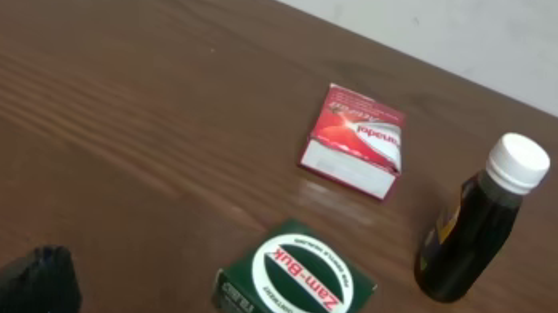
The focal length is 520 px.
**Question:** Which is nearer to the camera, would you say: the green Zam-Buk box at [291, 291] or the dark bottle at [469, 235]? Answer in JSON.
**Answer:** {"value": "green Zam-Buk box"}

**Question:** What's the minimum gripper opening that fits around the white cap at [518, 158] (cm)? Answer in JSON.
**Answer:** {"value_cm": 2.9}

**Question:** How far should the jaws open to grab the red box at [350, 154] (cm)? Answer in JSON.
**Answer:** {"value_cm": 6.5}

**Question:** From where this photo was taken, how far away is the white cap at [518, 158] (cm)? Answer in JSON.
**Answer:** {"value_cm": 27.7}

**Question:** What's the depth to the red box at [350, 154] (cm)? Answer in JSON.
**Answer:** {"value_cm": 36.6}

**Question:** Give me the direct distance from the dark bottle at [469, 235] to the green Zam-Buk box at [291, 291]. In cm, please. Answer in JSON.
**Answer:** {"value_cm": 10.9}

